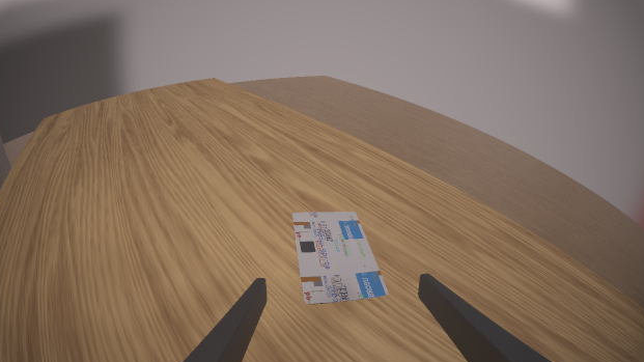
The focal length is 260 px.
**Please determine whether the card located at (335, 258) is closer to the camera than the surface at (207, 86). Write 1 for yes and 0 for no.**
1

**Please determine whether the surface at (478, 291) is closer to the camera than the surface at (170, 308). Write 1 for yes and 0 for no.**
0

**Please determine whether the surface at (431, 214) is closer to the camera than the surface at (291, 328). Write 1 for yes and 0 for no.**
0

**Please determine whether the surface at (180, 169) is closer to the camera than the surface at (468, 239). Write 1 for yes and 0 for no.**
0

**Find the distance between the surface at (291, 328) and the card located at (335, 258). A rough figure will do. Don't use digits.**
Sixty millimetres.

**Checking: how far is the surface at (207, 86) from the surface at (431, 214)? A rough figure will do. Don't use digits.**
Five hundred eighty-three millimetres.

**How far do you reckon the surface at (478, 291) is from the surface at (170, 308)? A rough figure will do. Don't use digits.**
Two hundred five millimetres.

